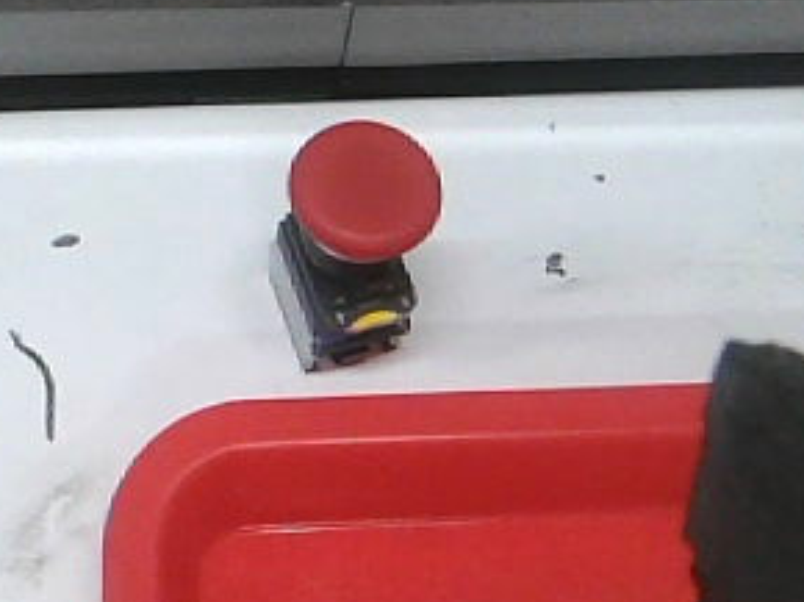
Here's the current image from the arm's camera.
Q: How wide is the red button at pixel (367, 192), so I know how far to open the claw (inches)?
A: About 1.4 inches.
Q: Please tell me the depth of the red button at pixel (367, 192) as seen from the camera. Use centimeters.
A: About 33.2 centimeters.
